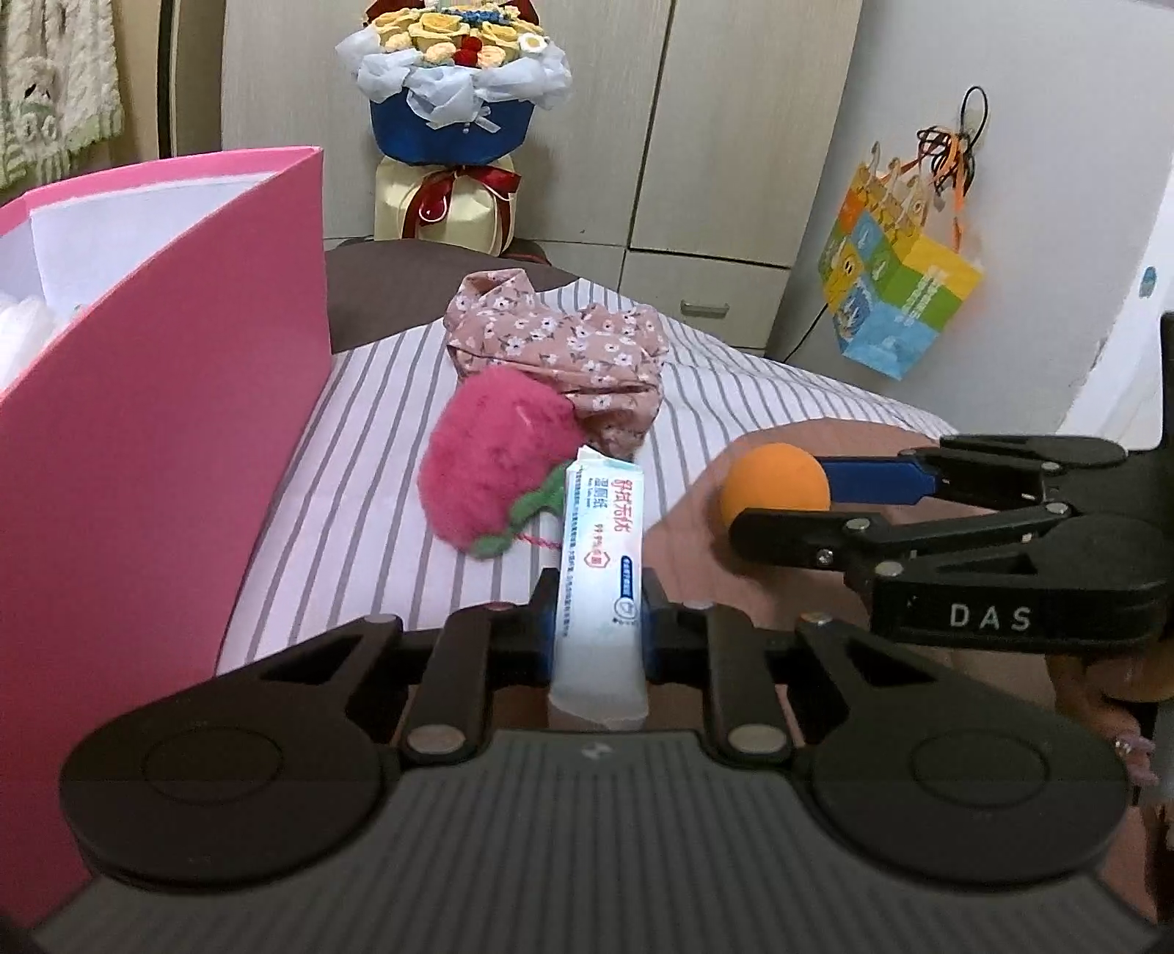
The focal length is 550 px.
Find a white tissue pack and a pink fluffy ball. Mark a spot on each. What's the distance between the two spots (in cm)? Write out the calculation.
White tissue pack: pixel (596, 684), depth: about 11.0 cm
Pink fluffy ball: pixel (507, 428), depth: about 16.4 cm
Offset in the image plane: about 6.3 cm
Depth offset = 16.4 - 11.0 = 5.4 cm
Straight-line distance = sqrt(offset in the image plane^2 + depth offset^2) = sqrt(6.3^2 + 5.4^2) = 8.3 cm
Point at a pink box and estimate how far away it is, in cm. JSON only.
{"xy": [148, 435], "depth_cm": 9.4}
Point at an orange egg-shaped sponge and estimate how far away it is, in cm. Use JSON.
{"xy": [776, 475], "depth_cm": 18.0}
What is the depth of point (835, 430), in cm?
28.6
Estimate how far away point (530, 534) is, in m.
0.192
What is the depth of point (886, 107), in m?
0.688
